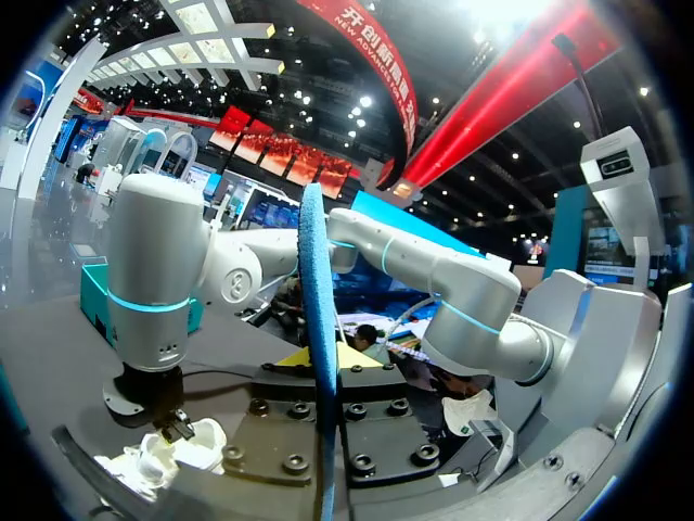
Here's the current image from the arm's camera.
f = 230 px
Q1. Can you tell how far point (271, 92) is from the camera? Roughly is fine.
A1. Around 510 cm.

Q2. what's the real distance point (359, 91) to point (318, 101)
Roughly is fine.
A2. Around 135 cm.

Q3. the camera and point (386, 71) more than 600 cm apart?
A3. No.

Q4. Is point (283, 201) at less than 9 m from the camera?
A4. Yes.

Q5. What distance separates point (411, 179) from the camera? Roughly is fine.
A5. Around 623 cm.

